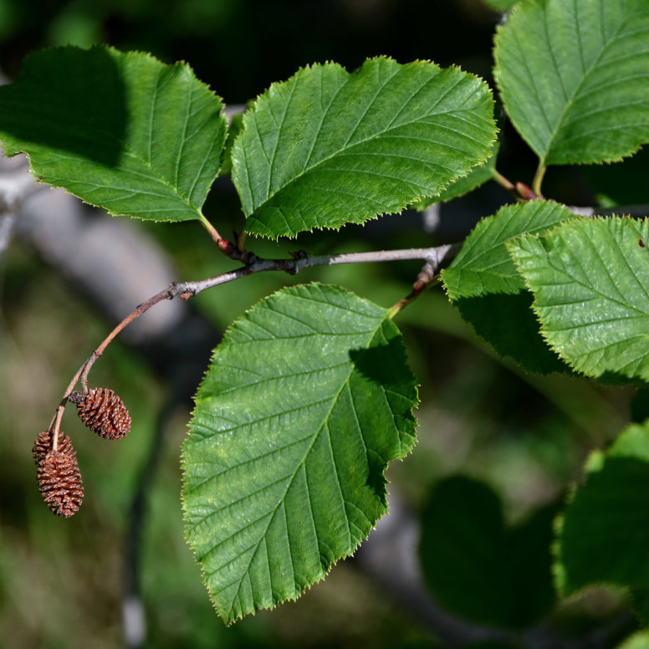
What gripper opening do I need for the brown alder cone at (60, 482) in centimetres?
About 0.8 centimeters.
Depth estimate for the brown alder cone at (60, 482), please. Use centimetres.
About 18.2 centimeters.
